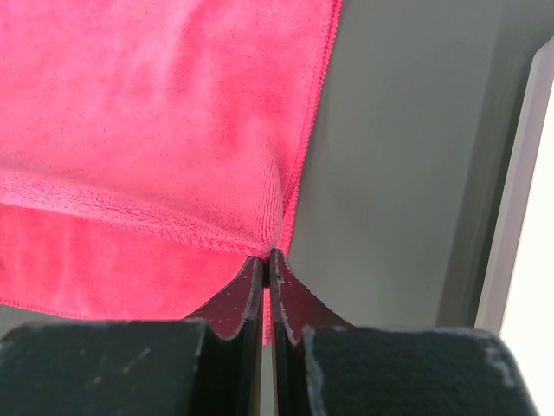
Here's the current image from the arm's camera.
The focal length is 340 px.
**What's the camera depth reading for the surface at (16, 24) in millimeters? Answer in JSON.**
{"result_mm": 261}

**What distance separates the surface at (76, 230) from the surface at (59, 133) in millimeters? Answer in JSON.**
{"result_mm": 70}

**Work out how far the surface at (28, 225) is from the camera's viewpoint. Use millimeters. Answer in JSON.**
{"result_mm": 259}

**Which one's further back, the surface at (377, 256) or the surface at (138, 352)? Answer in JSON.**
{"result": "surface at (377, 256)"}

